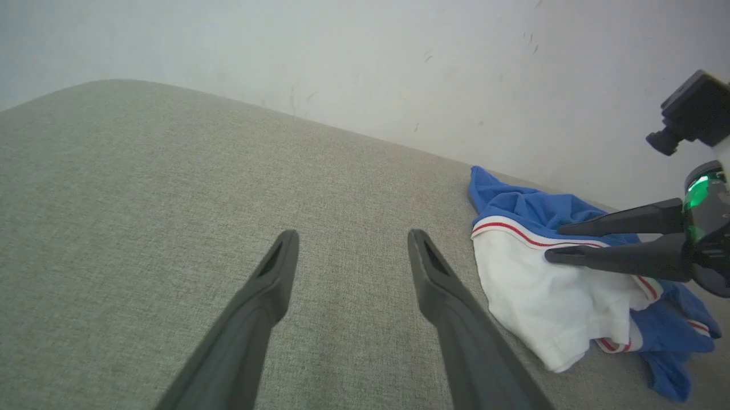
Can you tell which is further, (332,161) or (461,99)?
(461,99)

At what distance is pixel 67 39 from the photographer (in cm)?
51.6

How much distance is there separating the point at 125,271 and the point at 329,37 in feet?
1.573

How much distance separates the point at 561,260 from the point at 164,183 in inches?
12.78

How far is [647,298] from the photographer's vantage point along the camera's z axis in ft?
0.655

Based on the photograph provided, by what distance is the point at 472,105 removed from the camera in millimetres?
559

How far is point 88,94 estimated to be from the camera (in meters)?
0.343

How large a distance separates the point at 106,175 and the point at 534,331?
1.150 ft

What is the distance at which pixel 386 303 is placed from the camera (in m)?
0.199

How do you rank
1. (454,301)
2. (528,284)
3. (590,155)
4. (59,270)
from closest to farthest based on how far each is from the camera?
(454,301) < (59,270) < (528,284) < (590,155)

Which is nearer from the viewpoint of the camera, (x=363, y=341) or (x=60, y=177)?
(x=363, y=341)

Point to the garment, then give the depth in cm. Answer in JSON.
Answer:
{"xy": [542, 302], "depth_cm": 20.3}

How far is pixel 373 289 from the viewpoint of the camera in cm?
20.4

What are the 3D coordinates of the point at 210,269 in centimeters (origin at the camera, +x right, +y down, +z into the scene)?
(-10.1, 4.8, 18.5)

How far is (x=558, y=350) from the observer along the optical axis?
7.28 inches

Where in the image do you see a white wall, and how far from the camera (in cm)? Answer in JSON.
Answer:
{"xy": [342, 57], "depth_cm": 52.2}

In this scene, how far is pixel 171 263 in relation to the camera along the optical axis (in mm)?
182

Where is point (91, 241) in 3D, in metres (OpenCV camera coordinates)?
(-0.179, 0.029, 0.179)

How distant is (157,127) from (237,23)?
0.306 meters
